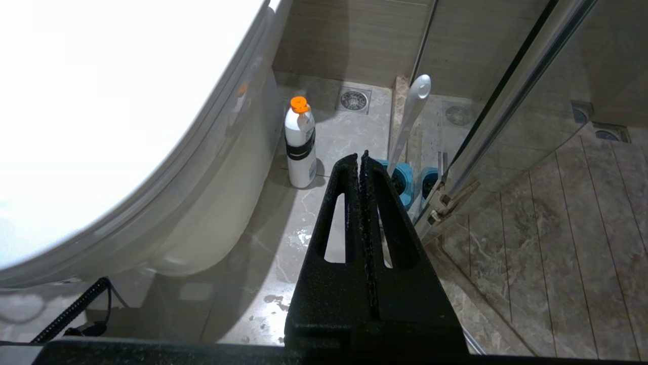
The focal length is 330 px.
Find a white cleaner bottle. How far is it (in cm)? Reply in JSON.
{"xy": [300, 122], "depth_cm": 59.6}
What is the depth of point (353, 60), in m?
0.894
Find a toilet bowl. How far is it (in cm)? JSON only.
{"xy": [140, 104], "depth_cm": 34.2}
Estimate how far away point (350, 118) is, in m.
0.869
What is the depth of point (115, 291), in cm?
67.0
